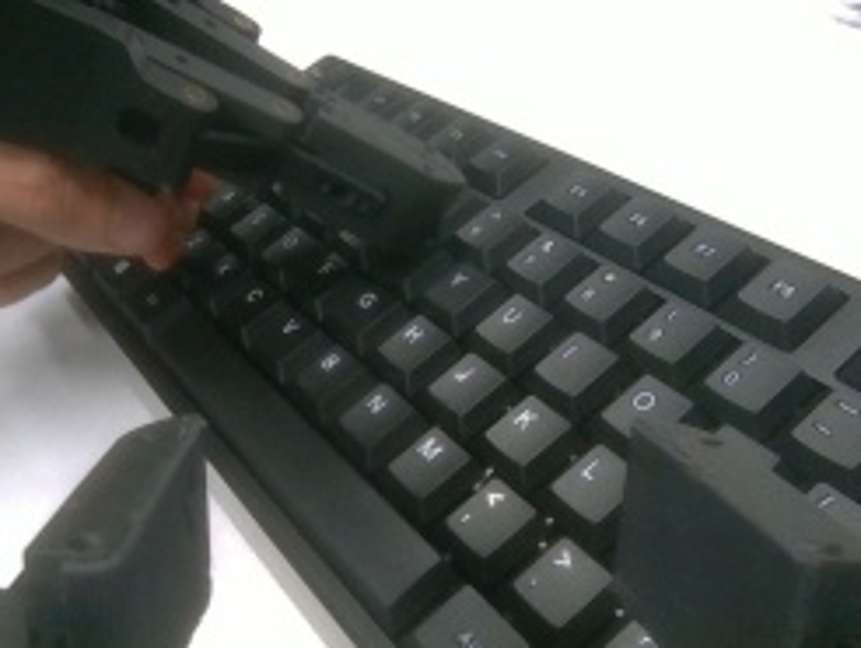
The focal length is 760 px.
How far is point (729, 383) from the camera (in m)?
0.149
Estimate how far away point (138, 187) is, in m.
0.182
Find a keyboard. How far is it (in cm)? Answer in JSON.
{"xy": [421, 390], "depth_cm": 17.4}
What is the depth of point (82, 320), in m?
0.259
